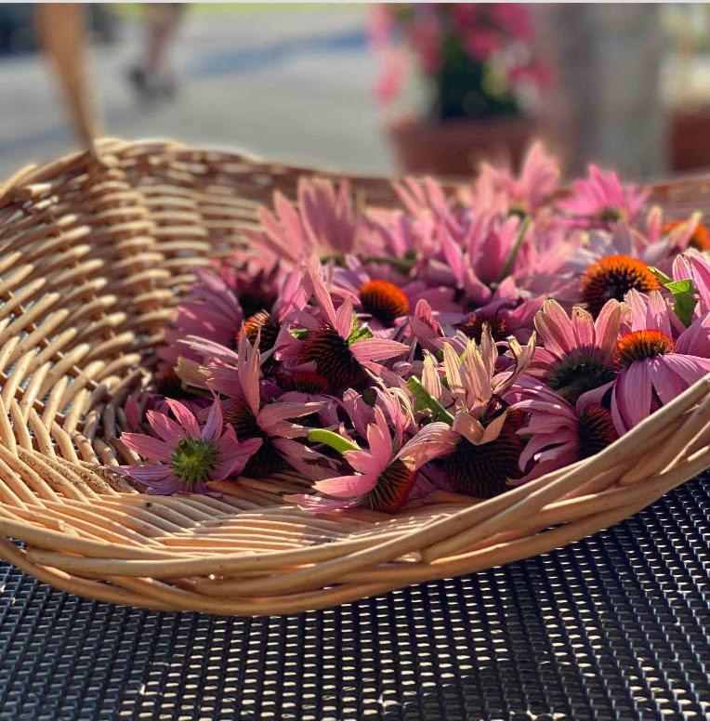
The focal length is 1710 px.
Need to know how long the pink petal seen at (322,293) is before moving on.
[A] 7.2 cm [B] 23.7 cm [C] 3.9 cm [D] 13.0 cm
Answer: C
